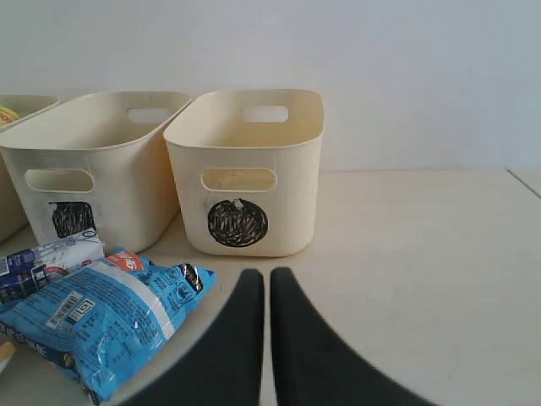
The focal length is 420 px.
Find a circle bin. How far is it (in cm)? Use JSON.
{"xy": [252, 127], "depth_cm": 65.0}
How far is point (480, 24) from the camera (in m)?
0.58
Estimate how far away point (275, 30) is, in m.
0.59
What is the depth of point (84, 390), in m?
0.31
